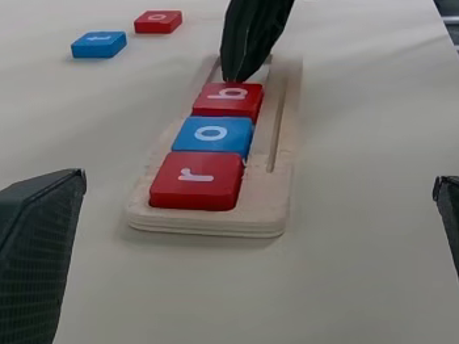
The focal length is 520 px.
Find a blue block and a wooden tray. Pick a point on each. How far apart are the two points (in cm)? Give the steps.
Blue block: pixel (203, 134), depth ~ 22.8 cm
Wooden tray: pixel (259, 217), depth ~ 18.5 cm
Offset across the image ~ 3.8 cm
Depth offset = 22.8 - 18.5 = 4.3 cm
Total distance = sqrt(offset across the image**2 + depth offset**2) = sqrt(3.8**2 + 4.3**2) = 5.7 cm
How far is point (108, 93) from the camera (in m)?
0.301
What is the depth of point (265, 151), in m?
0.220
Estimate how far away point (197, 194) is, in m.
0.191
